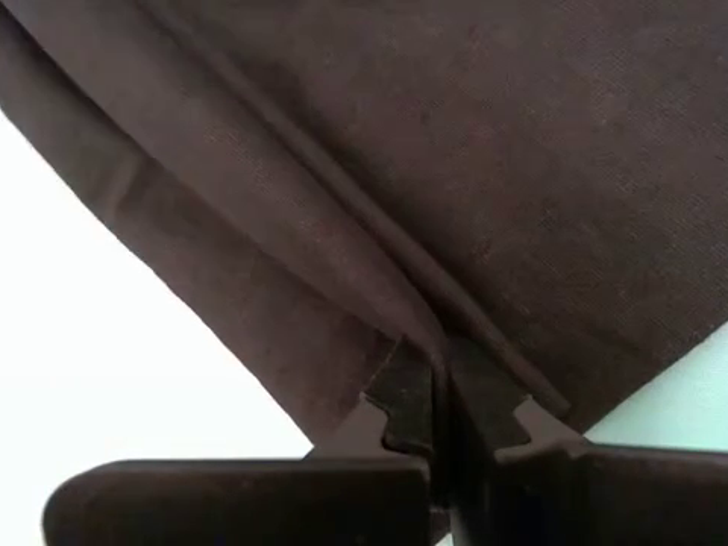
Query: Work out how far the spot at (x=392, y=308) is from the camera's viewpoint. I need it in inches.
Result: That's 4.3 inches.
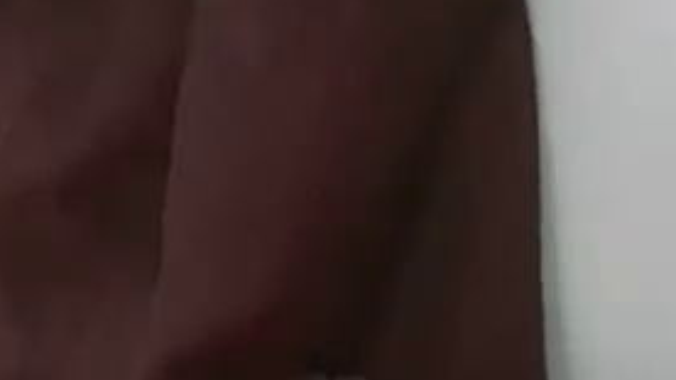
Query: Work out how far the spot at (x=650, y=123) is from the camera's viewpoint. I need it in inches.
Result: That's 5.0 inches.
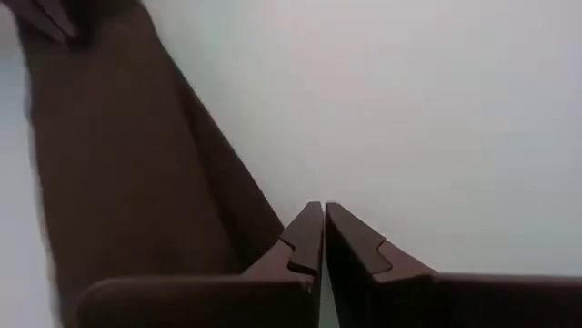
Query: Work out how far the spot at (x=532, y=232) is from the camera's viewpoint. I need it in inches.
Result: That's 4.6 inches.
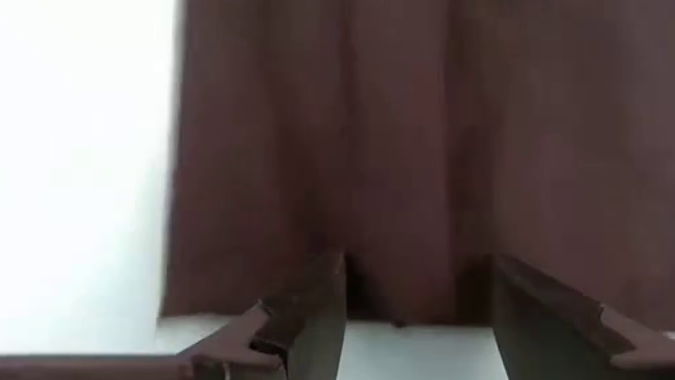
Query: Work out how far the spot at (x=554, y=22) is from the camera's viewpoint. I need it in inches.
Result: That's 5.0 inches.
